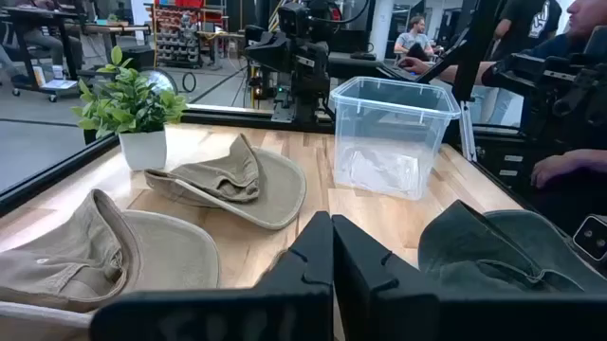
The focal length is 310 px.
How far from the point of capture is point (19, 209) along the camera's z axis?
14.19 inches

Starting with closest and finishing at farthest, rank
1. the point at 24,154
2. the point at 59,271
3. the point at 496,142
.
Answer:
the point at 59,271, the point at 496,142, the point at 24,154

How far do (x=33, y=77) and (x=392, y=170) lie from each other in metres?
3.719

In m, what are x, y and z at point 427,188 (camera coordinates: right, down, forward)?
(0.197, 0.024, 0.498)

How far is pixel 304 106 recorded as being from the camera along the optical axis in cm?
67.8

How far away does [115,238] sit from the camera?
0.288 m

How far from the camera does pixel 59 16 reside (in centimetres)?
289.3

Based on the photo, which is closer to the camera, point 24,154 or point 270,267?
point 270,267

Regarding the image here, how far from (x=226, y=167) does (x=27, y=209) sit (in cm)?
23.6

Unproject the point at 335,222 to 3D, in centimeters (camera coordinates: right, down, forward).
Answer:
(0.9, 1.5, 9.7)

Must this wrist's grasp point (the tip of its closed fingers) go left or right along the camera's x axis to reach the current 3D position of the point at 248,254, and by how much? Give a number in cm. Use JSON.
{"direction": "left", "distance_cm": 6.9}

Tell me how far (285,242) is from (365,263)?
271 millimetres

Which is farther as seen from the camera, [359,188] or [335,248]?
[359,188]

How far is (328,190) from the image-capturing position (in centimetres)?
46.5

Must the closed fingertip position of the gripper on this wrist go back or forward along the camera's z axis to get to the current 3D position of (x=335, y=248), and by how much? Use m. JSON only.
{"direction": "back", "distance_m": 0.023}

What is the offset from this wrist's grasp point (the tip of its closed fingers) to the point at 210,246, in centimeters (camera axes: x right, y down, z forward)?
(-10.7, 5.5, 20.0)

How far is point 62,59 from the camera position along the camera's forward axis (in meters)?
3.038

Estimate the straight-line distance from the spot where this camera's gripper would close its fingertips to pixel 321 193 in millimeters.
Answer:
348

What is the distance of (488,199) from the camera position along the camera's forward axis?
0.474 meters

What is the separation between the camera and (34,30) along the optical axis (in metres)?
2.858

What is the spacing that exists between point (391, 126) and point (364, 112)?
4.3cm

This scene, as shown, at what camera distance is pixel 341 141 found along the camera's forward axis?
0.460 meters

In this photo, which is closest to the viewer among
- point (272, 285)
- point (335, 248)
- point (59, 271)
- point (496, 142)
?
point (272, 285)

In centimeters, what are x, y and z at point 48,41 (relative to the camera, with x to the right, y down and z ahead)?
(-248.7, -127.8, 293.6)

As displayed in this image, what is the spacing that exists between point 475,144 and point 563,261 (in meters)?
0.427

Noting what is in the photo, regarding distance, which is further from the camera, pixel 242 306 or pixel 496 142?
pixel 496 142

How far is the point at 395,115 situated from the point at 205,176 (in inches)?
10.70
